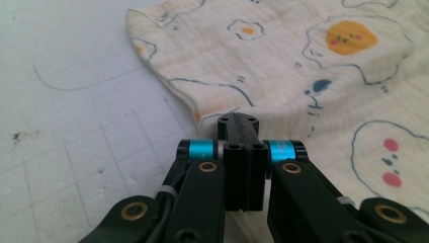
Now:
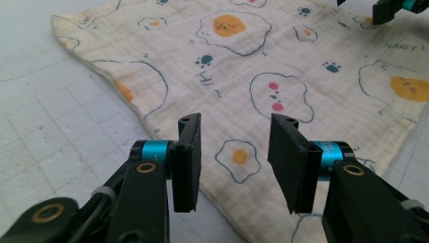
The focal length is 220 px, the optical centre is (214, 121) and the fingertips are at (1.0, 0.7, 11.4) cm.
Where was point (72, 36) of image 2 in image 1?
[148, 39]
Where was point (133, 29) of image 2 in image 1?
[222, 37]
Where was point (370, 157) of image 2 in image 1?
out of view
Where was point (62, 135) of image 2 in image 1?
[124, 189]
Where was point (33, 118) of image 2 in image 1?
[94, 155]
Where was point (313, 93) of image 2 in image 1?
out of view
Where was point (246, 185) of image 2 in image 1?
out of view
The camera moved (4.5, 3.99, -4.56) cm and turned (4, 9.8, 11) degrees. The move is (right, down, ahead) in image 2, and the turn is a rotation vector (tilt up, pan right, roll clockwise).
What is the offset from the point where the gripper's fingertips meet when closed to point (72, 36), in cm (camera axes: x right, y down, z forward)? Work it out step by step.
Match in image 1: (148, 39)
Lens distortion: small
Corrected for the turn = (148, 39) rotated by (-4, -9.8, -11) degrees = (92, 69)
Shift in y = 69 - 36 = 33 px
Pixels from centre = 69 - 121 = -52 px
Depth = (focal length × move down - pixels from centre × move ahead) / shift = (220 × 3.99 - (-52) × (-4.56)) / 33 = (877.8 - 237.12) / 33 = 640.68 / 33 = 19.4 cm
Right of the camera = (x - centre x) × depth / focal length = (72 - 214) × 19.4 / 220 = -12.5 cm
Down from the camera = (y - centre y) × depth / focal length = (36 - 121) × 19.4 / 220 = -7.5 cm
Offset = (right, down, depth) - fingertips = (-12.5, -7.5, 19.4) - (1.0, 0.7, 11.4) = (-13.5, -8.2, 8.0) cm
Between the fingers? no
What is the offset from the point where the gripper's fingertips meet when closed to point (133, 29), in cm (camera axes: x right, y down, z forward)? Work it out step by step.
Match in image 1: (222, 37)
Lens distortion: small
Corrected for the turn = (222, 37) rotated by (-4, -9.8, -11) degrees = (170, 57)
Shift in x = 170 - 133 = 37 px
Pixels from centre = 170 - 214 = -44 px
Depth = (focal length × move right - pixels from centre × move ahead) / shift = (220 × 4.5 - (-44) × (-4.56)) / 37 = (990 - 200.64) / 37 = 789.36 / 37 = 21.3 cm
Right of the camera = (x - centre x) × depth / focal length = (133 - 214) × 21.3 / 220 = -7.8 cm
Down from the camera = (y - centre y) × depth / focal length = (29 - 121) × 21.3 / 220 = -8.9 cm
Offset = (right, down, depth) - fingertips = (-7.8, -8.9, 21.3) - (1.0, 0.7, 11.4) = (-8.8, -9.6, 9.9) cm
Between the fingers? no
